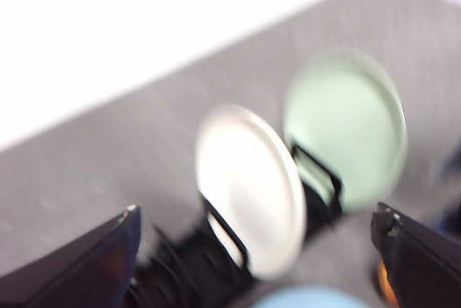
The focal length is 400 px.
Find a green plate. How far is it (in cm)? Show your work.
Location: (343, 114)
Edge pixels: (315, 156), (394, 88)
Apparent size = √((394 − 315)² + (156 − 88)²) = 104 px
Actual size ≈ 15.2 cm
Depth = focal length × actual size ÷ apparent size = 400 × 15.2 ÷ 104 = 58.5 cm
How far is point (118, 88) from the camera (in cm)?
84.5
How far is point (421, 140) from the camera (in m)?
0.681
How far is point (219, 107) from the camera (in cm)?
79.2
